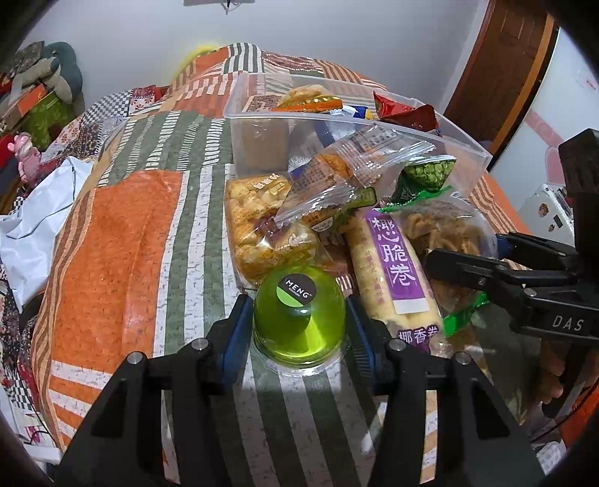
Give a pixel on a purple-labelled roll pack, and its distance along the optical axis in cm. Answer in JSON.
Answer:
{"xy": [393, 270], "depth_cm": 12.3}

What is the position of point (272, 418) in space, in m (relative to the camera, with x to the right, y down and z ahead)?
(-0.013, 0.083, 0.084)

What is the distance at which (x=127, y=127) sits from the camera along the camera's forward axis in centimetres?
21.8

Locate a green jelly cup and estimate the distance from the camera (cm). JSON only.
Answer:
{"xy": [300, 322], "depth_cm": 9.3}

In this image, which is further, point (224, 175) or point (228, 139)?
point (228, 139)

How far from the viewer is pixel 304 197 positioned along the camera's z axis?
0.113m

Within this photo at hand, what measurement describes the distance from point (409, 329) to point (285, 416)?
74mm

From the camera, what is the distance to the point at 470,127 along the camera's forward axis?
1460 mm

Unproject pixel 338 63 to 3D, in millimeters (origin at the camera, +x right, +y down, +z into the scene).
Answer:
(268, -1258, 1249)

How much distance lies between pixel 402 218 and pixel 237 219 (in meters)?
0.106

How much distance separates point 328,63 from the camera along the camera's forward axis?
610mm

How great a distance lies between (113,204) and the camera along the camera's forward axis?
0.162 m

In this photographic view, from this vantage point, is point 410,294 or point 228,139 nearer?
point 410,294

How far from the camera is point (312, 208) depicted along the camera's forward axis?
0.110 metres

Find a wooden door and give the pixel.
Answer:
(502,75)

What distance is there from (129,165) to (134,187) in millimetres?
42

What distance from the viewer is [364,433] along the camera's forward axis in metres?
0.079

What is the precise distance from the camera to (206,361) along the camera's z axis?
0.068 meters

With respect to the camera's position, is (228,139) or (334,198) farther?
(228,139)

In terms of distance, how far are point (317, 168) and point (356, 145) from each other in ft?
0.075
